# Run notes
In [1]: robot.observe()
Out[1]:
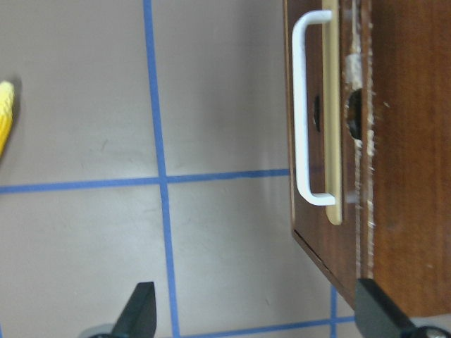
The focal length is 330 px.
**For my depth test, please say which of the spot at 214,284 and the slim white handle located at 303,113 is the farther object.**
spot at 214,284

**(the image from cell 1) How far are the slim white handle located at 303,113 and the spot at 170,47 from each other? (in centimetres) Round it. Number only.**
17

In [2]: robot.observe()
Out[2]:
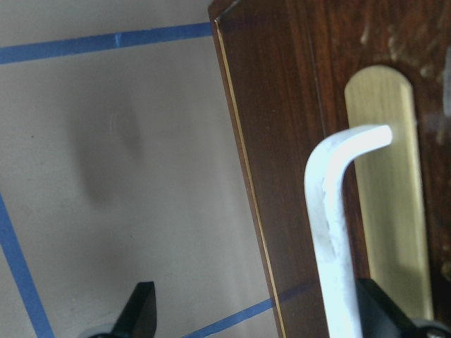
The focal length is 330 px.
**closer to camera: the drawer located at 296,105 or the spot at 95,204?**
drawer located at 296,105

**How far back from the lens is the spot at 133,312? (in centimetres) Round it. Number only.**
12

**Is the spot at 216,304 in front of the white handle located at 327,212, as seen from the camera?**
No

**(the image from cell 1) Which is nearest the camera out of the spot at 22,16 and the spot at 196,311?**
spot at 22,16

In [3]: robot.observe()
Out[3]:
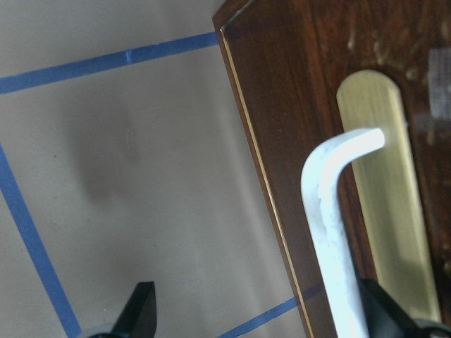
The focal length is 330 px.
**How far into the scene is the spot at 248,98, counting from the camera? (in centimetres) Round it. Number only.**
24

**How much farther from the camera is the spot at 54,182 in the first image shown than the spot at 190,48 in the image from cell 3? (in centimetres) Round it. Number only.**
12

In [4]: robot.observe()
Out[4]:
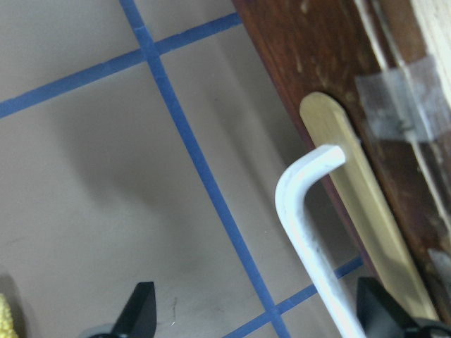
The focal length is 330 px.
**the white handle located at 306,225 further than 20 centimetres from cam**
No

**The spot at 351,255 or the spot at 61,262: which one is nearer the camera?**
spot at 61,262

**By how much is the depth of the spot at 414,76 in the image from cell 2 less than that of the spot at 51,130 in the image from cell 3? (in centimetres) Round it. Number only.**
12

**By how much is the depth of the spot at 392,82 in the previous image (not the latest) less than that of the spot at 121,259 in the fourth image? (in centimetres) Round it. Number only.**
14

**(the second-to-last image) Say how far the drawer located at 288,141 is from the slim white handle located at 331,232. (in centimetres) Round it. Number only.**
9

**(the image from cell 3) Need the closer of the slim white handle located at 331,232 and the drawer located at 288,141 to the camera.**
slim white handle

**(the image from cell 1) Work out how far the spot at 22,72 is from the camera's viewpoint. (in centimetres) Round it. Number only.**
35

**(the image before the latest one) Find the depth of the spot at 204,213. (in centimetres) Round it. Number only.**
27

